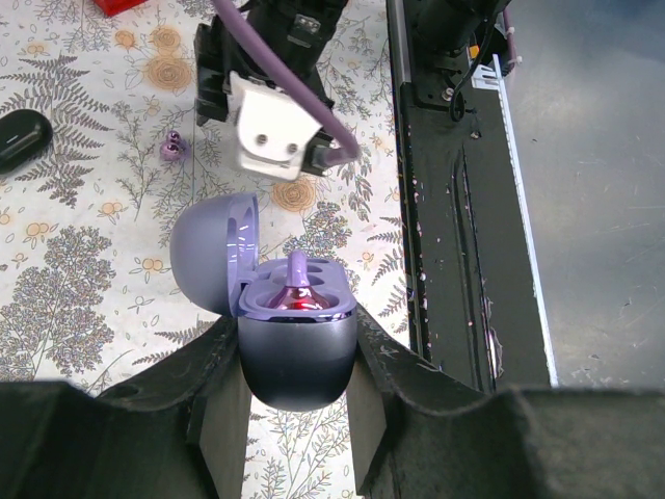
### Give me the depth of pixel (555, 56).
58.0 cm

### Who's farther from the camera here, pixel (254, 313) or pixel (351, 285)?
pixel (351, 285)

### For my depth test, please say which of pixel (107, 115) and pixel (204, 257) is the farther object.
pixel (107, 115)

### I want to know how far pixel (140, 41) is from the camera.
43.4 cm

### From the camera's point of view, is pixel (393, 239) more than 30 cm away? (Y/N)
Y

